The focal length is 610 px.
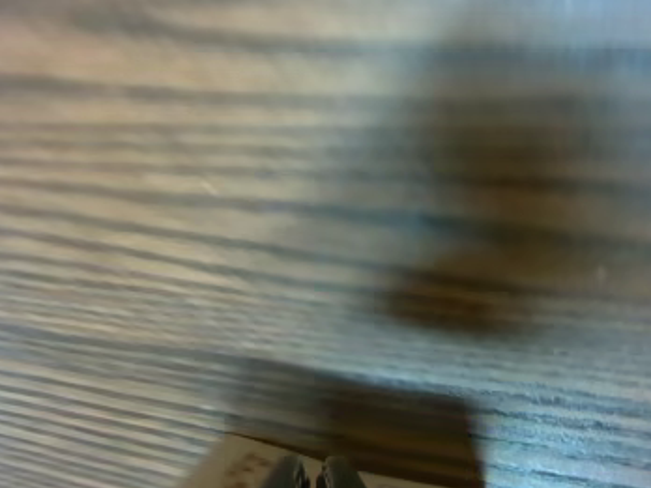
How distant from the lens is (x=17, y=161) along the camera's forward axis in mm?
140

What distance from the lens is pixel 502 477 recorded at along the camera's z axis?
4.76 inches

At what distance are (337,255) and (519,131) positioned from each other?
4.1 centimetres

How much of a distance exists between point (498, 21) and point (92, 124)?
0.281ft

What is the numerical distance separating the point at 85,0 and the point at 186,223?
0.051m

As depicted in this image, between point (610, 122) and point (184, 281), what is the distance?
0.089 metres

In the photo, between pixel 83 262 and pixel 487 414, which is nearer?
pixel 487 414

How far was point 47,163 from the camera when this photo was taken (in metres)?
0.138

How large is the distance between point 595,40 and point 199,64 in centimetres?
7.3

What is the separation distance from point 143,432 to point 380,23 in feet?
0.352

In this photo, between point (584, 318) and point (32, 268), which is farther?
point (32, 268)

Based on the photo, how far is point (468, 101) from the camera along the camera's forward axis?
10.9cm

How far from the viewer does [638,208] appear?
0.105 meters

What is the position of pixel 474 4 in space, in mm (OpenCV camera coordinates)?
(25, -41, 106)

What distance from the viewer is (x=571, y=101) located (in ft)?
0.343

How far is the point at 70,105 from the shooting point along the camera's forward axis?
0.436 ft

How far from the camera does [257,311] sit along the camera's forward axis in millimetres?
129

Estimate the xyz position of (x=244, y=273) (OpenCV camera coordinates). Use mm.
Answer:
(-17, 6, 129)

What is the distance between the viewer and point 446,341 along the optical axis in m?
0.119

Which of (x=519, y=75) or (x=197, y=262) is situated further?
(x=197, y=262)

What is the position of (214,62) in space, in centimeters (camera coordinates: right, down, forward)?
(-2.2, -3.6, 12.1)
